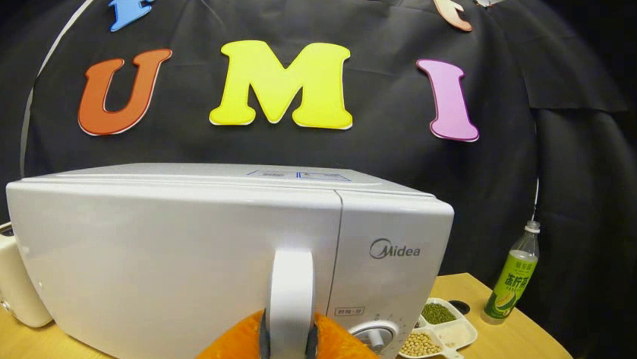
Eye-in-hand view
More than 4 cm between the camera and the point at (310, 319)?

yes

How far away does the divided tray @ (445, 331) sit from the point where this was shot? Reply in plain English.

It's about 24.7 cm away.

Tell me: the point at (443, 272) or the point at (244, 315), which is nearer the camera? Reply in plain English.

The point at (244, 315), I think.

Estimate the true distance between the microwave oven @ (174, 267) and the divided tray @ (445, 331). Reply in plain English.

I get 35.4 cm.

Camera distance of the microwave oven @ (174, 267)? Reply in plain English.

Roughly 11.0 cm from the viewpoint.

